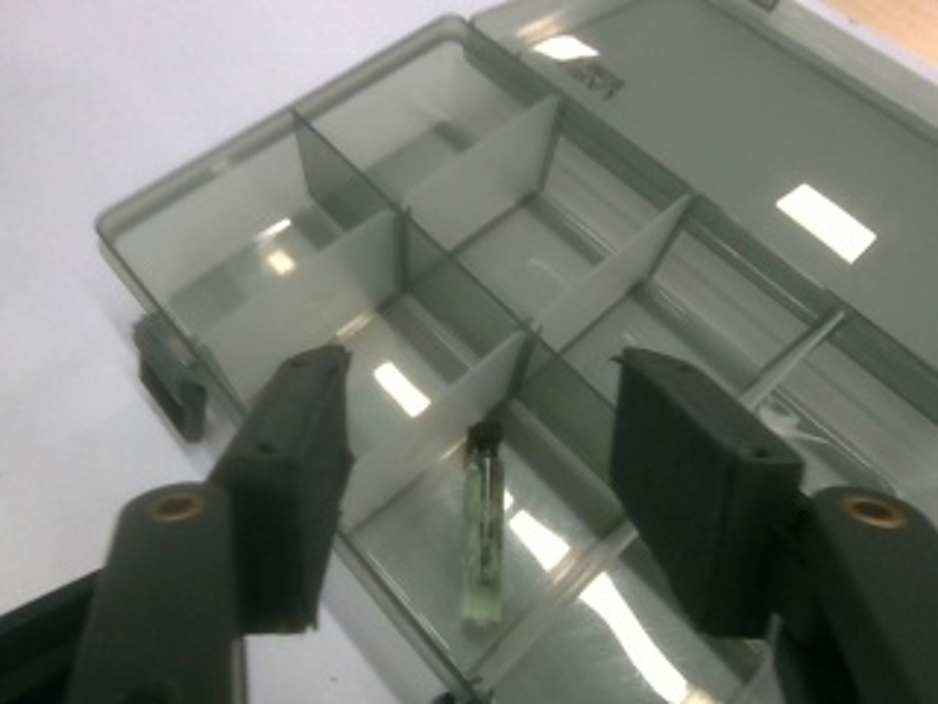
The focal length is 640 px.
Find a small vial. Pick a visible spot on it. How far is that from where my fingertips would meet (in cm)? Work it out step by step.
Where the fingertips would meet: at (474, 389), depth ≈ 11.2 cm
Small vial: at (479, 520), depth ≈ 17.0 cm
Forward = object depth - fingertip depth = 17.0 - 11.2 = 5.8 cm
Right of the fingertips ≈ 0.6 cm
Down from the fingertips ≈ 3.9 cm
Total distance = sqrt(forward^2 + right^2 + down^2) = sqrt(5.8^2 + 0.6^2 + 3.9^2) = 7.0 cm
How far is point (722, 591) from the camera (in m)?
0.07
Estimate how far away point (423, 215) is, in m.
0.18
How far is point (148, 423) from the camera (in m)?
0.18
